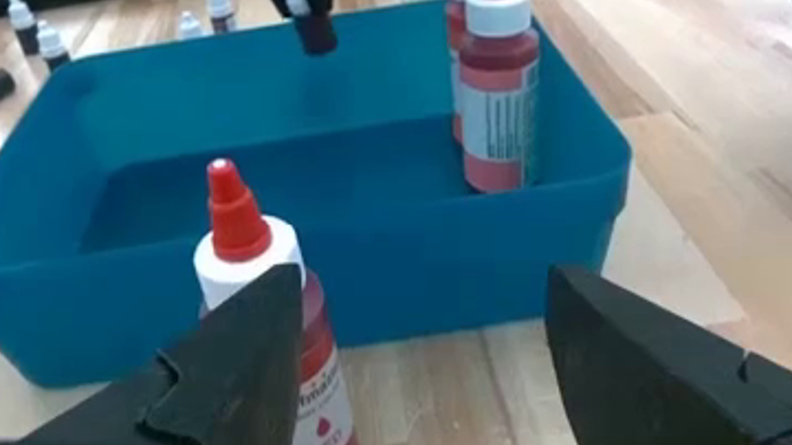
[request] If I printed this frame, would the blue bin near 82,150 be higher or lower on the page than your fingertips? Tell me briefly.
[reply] The blue bin near 82,150 is higher in the frame.
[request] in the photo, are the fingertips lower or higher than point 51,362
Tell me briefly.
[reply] In the photo, the fingertips appear higher than point 51,362.
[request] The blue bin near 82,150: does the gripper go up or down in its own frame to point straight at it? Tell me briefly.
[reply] Move down.
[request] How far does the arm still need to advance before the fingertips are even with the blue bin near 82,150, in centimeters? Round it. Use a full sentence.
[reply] Moving straight along its axis, the tool tip reaches the level of the blue bin near 82,150 after 28 cm.
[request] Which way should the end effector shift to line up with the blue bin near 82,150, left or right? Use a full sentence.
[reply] Measured against the claw, the blue bin near 82,150 lies left.
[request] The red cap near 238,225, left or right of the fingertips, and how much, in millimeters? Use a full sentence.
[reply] Measured sideways from the fingers, the position of the red cap near 238,225 is 38 mm to the left.
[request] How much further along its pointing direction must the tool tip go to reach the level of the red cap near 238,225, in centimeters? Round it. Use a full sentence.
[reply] In the gripper's forward direction, the gap from the tips to the red cap near 238,225 measures 6 cm.
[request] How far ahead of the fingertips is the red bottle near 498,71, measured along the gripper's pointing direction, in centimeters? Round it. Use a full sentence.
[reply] The approach depth from the fingertips to the red bottle near 498,71 is about 21 cm.
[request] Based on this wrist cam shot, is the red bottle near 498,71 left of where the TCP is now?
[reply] No
